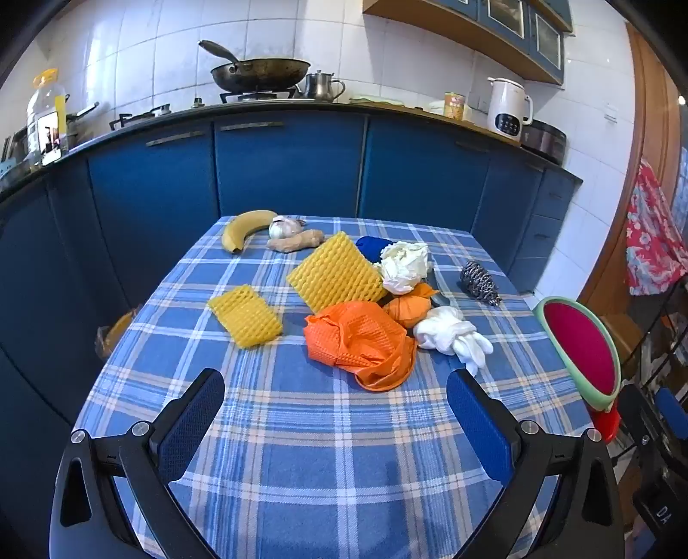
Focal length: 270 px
the spot at (281, 361) observed depth ... 24.3 centimeters.
further back: the spot at (393, 191) or the spot at (380, 138) ... The spot at (393, 191).
the spot at (393, 191) distance from the spot at (480, 164) ... 34.7 centimeters.
camera-to-spot at (480, 164) distance ... 72.4 centimeters.
farther from lens, the spot at (421, 379) or the spot at (435, 486) ... The spot at (421, 379).
range the spot at (281, 361) to the spot at (421, 379) ... 13.4 centimeters.
the spot at (402, 451) range from camera ... 17.8 centimeters.
